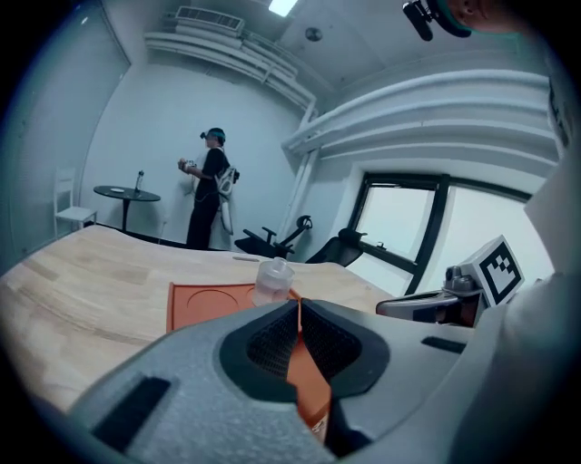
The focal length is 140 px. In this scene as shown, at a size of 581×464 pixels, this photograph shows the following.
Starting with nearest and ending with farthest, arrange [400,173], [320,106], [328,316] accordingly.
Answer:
[328,316], [400,173], [320,106]

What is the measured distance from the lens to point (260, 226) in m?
2.16

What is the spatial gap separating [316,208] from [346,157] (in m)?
0.77

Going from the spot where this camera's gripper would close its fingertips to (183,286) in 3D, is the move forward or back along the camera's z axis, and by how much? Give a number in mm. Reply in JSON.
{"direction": "forward", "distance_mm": 81}

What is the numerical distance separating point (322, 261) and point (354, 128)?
4.469 feet

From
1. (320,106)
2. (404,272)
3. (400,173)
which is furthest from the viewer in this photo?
(320,106)

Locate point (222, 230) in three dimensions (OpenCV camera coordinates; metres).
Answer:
(-1.039, -0.029, 1.879)

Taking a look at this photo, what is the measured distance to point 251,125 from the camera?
1675 mm

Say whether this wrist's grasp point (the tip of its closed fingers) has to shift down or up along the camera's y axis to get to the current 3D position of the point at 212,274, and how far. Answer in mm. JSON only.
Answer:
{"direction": "down", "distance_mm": 74}

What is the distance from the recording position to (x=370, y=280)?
4.263 ft

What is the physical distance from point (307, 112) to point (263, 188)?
128.8cm

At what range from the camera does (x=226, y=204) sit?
4.771 feet

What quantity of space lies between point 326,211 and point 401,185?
90.0 centimetres

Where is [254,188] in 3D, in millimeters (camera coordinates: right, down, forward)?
(-590, -671, 1964)

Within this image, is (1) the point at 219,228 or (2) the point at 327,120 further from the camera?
(1) the point at 219,228

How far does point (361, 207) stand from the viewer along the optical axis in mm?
1557

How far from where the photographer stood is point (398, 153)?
1.00 m

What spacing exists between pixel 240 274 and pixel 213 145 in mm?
1548

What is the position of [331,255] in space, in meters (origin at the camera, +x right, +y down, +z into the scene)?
(0.355, 0.212, 1.256)

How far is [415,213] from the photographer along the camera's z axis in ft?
3.53

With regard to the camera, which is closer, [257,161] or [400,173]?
[400,173]

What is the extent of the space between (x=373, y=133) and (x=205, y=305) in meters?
1.68

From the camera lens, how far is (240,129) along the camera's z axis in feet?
5.31

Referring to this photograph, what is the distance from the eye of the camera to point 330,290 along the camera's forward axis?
534 mm

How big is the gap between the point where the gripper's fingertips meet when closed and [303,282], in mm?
451

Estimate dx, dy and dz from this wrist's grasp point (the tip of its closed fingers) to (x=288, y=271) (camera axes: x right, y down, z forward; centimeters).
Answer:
(-1.8, 1.6, 12.9)

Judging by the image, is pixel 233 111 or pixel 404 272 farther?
pixel 233 111
